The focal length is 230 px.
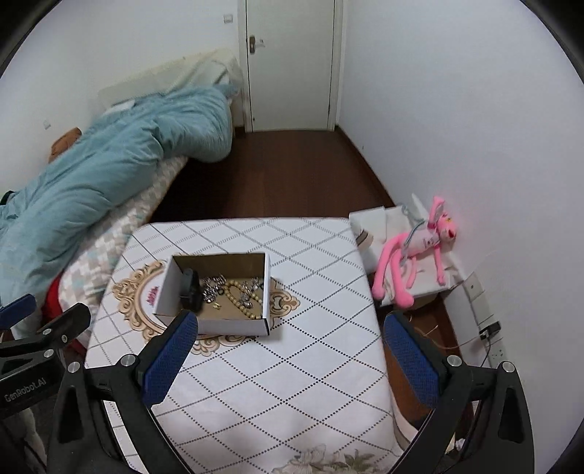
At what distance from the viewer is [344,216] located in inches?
48.49

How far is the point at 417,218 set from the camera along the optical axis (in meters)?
0.782

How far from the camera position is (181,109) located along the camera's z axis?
1001 millimetres

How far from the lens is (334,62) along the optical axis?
1.549 m

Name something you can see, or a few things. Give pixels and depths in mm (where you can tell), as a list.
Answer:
- band (189,290)
- pink plush toy (416,252): 749 mm

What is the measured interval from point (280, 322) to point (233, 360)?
0.102 m

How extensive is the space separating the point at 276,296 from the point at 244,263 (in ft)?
0.266

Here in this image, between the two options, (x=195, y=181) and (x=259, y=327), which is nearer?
(x=259, y=327)

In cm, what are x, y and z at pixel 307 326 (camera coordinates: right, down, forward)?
(2.8, 13.1, 35.9)

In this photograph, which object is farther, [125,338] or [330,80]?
[330,80]

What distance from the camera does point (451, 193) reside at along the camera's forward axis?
67.0cm

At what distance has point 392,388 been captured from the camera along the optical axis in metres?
0.643

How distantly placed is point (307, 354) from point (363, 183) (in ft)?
4.514

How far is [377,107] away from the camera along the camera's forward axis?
1148 mm

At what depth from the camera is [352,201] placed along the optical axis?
132.5 cm

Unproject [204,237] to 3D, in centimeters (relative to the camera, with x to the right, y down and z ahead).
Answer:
(-19.7, -2.5, 49.2)

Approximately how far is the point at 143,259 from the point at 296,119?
2.114m

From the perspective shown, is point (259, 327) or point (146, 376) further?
point (259, 327)
